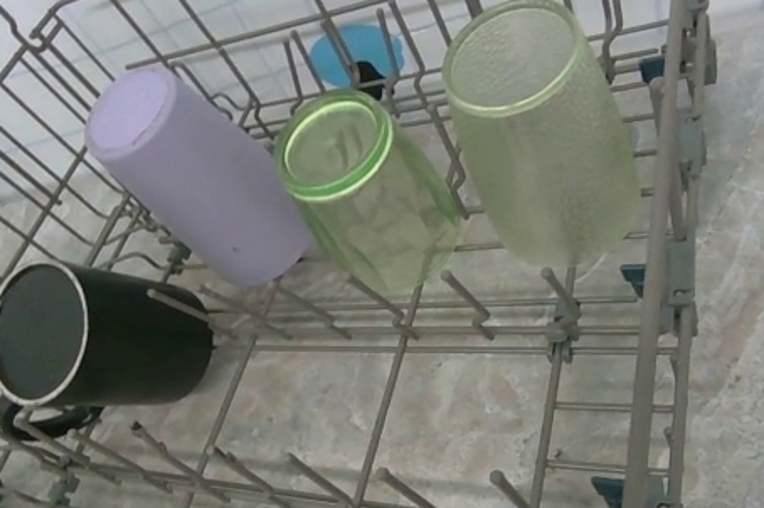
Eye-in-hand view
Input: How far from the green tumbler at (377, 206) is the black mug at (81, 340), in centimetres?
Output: 16.7cm
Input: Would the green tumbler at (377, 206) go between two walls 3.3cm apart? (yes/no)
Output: no
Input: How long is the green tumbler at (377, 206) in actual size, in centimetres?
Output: 11.5cm
